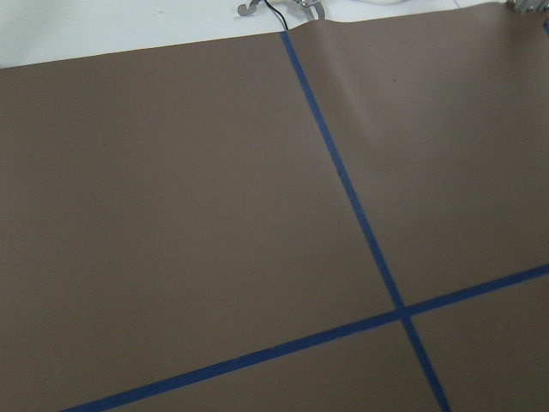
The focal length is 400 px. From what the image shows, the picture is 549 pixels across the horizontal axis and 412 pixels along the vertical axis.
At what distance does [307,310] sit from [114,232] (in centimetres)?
20.7

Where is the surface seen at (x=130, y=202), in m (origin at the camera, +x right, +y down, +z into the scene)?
(-0.150, -0.006, 0.416)

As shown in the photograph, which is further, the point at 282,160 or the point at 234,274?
the point at 282,160

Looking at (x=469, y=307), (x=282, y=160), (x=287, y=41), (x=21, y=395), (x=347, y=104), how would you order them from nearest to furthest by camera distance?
1. (x=21, y=395)
2. (x=469, y=307)
3. (x=282, y=160)
4. (x=347, y=104)
5. (x=287, y=41)

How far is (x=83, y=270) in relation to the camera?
382mm

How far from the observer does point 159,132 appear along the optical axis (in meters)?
0.46

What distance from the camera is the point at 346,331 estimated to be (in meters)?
0.38

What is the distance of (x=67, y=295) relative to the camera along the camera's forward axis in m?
0.37

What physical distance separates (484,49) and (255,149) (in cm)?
36.8

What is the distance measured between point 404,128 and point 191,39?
39.4 cm

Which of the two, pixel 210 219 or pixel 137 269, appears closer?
pixel 137 269

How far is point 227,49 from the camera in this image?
1.701 feet

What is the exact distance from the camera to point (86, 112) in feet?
1.51

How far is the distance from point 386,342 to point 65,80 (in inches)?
18.25

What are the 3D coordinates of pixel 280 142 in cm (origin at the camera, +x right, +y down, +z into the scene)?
(0.6, -7.6, 46.3)

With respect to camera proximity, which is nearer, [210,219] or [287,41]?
[210,219]

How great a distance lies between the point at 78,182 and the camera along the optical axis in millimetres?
421

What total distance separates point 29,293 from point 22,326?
0.03 meters

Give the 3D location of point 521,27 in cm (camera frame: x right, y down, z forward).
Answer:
(36.4, -26.7, 58.6)

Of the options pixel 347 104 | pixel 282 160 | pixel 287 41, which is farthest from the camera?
pixel 287 41

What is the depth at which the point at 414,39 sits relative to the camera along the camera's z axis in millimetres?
555

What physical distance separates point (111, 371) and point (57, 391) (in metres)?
0.04

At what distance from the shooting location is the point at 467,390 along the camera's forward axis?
1.192 ft
